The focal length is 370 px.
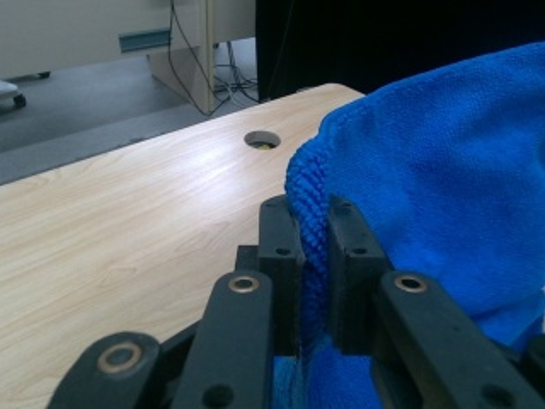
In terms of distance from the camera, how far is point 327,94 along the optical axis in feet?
2.08

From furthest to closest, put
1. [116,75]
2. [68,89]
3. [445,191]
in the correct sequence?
[116,75]
[68,89]
[445,191]

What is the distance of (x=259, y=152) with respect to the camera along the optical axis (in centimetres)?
47.7

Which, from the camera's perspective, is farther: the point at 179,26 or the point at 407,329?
the point at 179,26

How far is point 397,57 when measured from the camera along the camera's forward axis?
1349mm

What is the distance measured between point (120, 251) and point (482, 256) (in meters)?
0.28

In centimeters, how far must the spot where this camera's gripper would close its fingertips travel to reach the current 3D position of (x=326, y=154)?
2.5

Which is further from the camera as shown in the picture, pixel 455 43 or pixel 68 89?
pixel 68 89

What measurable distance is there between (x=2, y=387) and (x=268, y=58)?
152.0 centimetres

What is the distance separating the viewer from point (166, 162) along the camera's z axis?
0.44 metres

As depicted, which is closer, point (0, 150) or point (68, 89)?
point (0, 150)

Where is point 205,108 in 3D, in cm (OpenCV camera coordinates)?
(-32.6, -46.5, 178.2)

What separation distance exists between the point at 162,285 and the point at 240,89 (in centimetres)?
177.1

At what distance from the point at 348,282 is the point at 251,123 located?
47.7 centimetres

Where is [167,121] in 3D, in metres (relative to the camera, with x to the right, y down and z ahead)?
(-0.480, -0.378, 1.683)

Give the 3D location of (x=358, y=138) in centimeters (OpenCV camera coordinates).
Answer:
(3.5, -2.7, 15.1)

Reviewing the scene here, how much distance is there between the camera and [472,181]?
172 millimetres

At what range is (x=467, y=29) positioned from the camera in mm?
1127

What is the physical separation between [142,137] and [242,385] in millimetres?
1652

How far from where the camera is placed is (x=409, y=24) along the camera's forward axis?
1267 mm

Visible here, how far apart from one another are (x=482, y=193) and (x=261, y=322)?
152mm

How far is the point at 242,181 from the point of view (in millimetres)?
425

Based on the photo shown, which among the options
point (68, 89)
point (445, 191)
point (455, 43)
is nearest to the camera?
point (445, 191)

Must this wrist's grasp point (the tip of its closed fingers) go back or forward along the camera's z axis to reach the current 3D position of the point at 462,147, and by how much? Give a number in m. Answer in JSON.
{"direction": "forward", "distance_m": 0.059}

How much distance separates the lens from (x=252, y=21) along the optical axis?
1713mm

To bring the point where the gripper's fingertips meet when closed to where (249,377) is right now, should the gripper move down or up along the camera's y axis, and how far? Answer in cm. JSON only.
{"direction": "down", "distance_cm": 1.6}

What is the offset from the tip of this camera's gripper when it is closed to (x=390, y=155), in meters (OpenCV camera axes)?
(0.044, -0.029, 0.051)
